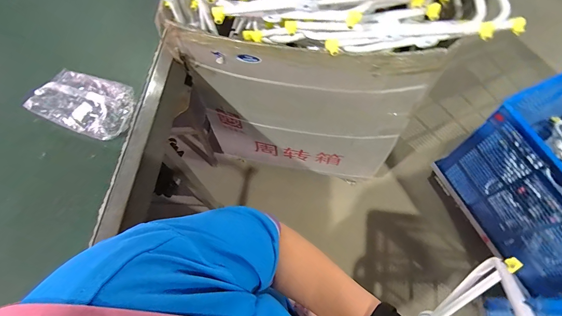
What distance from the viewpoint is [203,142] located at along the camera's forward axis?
4.669ft

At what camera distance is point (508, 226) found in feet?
4.20

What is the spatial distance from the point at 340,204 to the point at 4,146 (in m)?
1.34

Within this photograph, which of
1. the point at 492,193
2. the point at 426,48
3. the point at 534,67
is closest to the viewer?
the point at 426,48

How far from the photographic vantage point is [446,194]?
154.8 cm

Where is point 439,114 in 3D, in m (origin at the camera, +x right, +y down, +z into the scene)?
(0.989, -0.270, 1.801)

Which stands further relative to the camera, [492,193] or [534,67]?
[534,67]

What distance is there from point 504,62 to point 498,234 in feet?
4.07

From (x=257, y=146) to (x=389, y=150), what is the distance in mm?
548

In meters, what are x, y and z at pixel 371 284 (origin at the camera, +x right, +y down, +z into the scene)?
(0.436, 0.606, 1.385)

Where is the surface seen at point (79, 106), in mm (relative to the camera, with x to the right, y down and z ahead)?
(-547, -139, 785)

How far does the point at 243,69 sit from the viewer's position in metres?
0.84

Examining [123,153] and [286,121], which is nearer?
[123,153]

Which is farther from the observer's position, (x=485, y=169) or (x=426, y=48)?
(x=485, y=169)

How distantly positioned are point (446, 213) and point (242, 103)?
1.24 metres

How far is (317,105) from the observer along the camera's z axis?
102.4 cm

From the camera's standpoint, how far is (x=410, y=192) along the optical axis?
163.4cm

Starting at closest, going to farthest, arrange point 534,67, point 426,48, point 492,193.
point 426,48
point 492,193
point 534,67

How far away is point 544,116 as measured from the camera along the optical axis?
169.8 cm

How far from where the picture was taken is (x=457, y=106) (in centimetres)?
195.5

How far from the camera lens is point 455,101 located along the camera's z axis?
1953 mm

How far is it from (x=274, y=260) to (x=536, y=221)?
4.313ft

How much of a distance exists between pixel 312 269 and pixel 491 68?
2.15 metres
